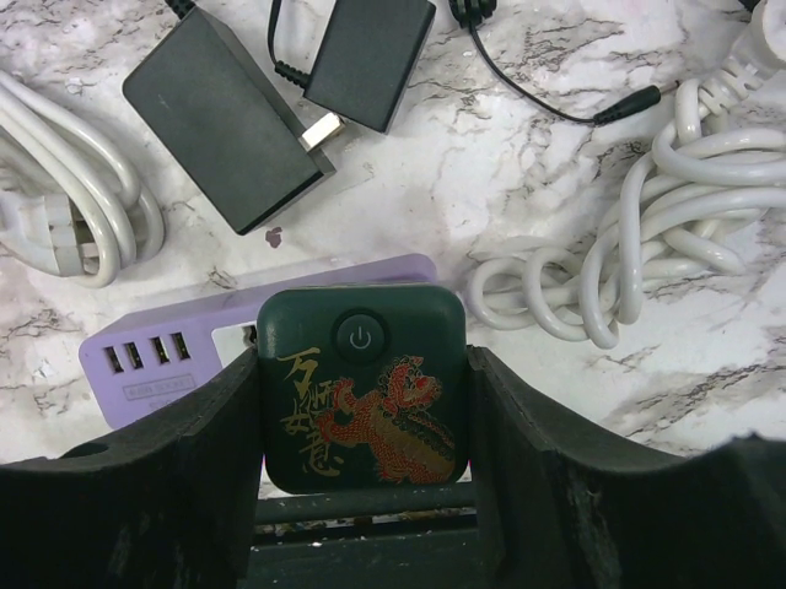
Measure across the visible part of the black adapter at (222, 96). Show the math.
Actual size: about 7.2 cm
Edge pixels: (171, 33), (301, 193)
Size in the image = sqrt((301 - 171)^2 + (193 - 33)^2) = 206 px
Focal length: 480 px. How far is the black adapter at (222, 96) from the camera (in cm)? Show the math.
Depth = focal length * actual size / size in the image = 480 * 7.2 / 206 = 16.8 cm
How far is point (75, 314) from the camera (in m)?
0.23
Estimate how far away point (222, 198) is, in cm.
18.7
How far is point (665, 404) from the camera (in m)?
0.24
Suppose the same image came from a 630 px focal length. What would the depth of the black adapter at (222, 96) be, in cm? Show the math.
Depth = focal length * actual size / size in the image = 630 * 7.2 / 206 = 22.0 cm
